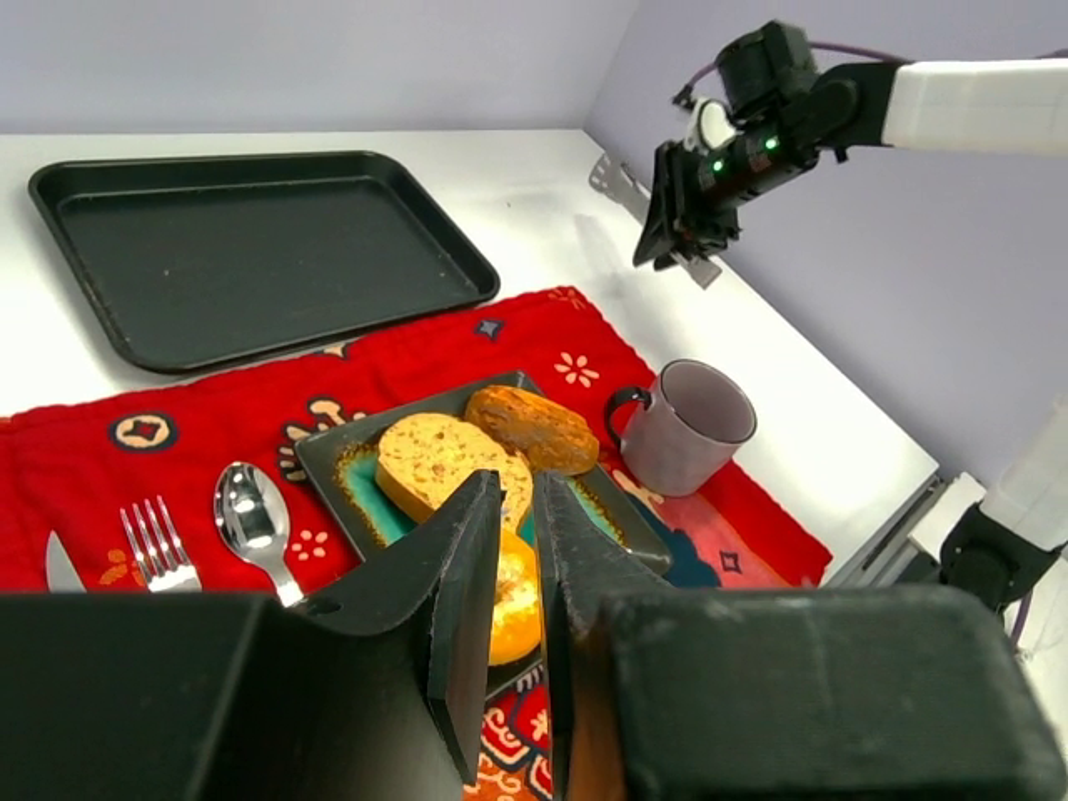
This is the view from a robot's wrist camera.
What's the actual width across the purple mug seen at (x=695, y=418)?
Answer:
Side to side, the width of the purple mug seen at (x=695, y=418) is about 11.3 cm.
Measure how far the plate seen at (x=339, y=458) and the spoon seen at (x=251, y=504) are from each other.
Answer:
The plate seen at (x=339, y=458) and the spoon seen at (x=251, y=504) are 6.8 cm apart.
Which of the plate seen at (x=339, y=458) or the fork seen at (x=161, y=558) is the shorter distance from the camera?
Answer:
Looking at the plate seen at (x=339, y=458) and the fork seen at (x=161, y=558), what sits nearer the lens is the fork.
